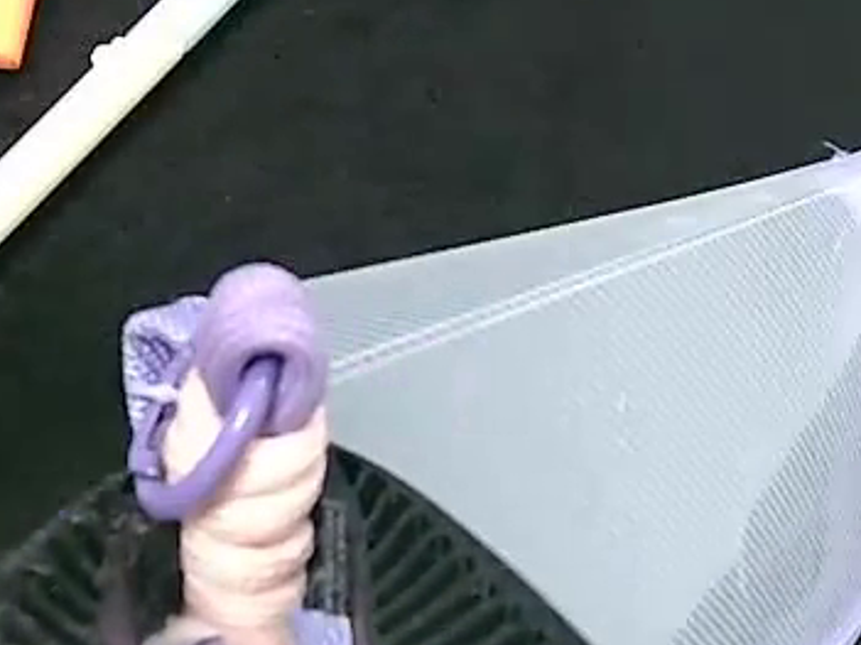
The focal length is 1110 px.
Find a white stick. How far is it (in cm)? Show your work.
Location: (133, 60)
Edges: (102, 47), (148, 92)
Apparent size = √((148 - 102)² + (92 - 47)²) = 64 px
Physical size ≈ 1.5 cm
Depth = focal length × physical size / apparent size = 1110 × 1.5 / 64 = 26.0 cm
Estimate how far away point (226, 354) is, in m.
0.108
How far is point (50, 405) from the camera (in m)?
0.249
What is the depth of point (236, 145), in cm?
27.0
